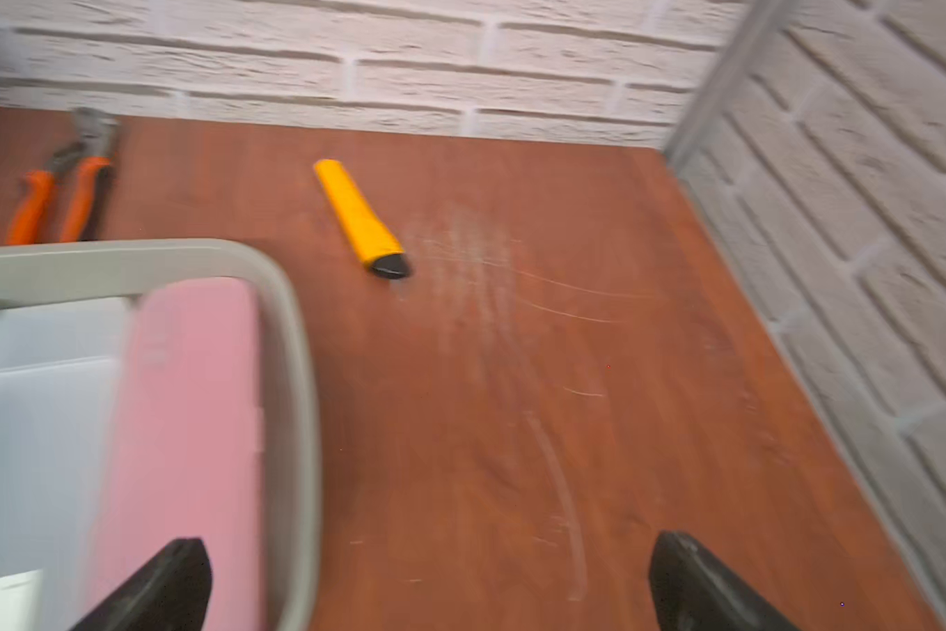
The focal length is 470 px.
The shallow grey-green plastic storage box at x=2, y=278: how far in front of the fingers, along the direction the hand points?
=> It's 0.207 meters.
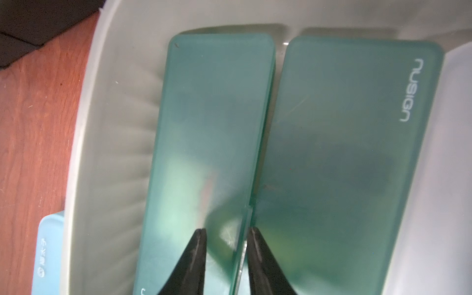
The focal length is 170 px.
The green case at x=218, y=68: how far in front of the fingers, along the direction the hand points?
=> It's 0.043 meters.
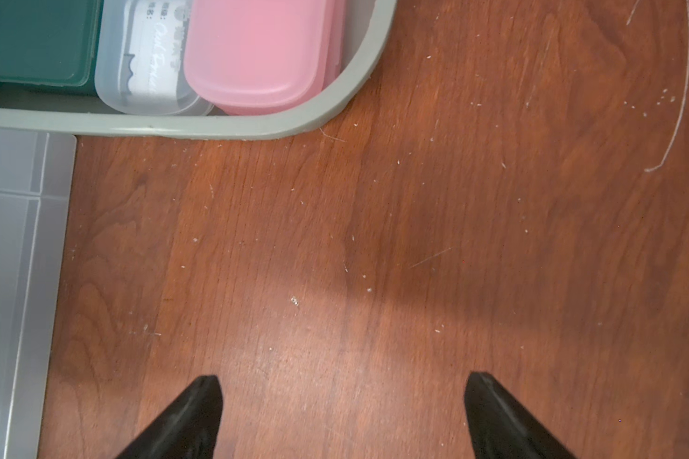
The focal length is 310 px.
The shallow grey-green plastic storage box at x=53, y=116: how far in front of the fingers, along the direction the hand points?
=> It's 0.086 meters.
